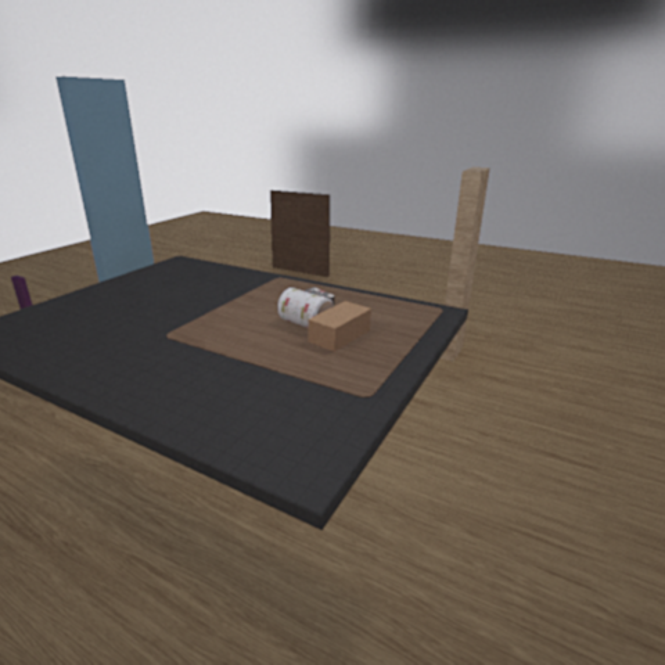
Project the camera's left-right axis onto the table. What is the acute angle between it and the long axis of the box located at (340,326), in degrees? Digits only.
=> 53
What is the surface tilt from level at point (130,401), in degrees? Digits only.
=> 0
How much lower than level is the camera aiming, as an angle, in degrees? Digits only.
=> 26
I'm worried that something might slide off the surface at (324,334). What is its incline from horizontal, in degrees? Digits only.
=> 90
